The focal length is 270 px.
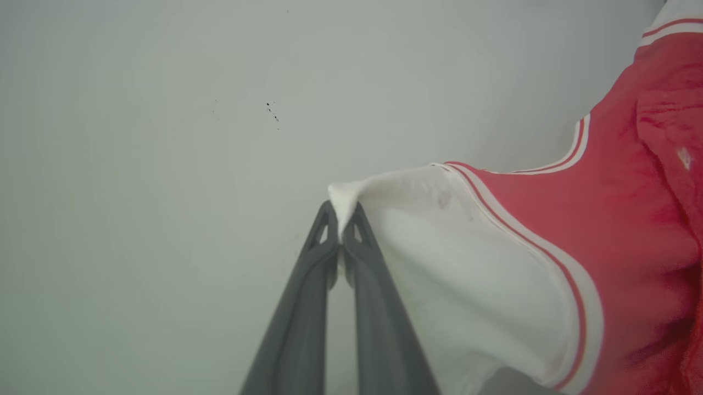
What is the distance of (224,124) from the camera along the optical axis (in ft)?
1.395

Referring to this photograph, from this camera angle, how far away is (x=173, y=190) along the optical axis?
1.360 feet

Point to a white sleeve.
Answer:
[466, 264]
